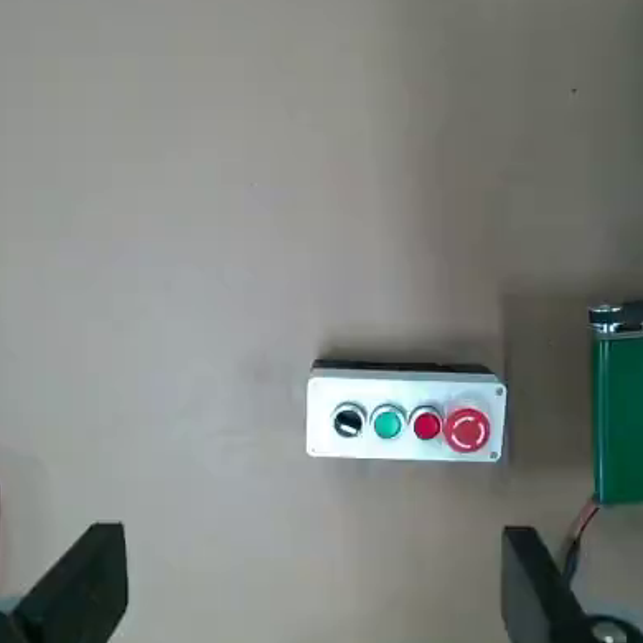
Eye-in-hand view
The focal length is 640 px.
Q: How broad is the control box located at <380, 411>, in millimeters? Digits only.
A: 82
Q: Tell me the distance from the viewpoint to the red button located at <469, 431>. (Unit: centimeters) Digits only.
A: 53.1
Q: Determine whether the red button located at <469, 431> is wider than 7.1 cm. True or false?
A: false
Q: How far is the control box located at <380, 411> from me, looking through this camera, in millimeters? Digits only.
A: 541
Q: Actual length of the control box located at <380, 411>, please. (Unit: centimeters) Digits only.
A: 17.0
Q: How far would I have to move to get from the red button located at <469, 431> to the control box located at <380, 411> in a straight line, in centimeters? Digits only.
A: 7.6
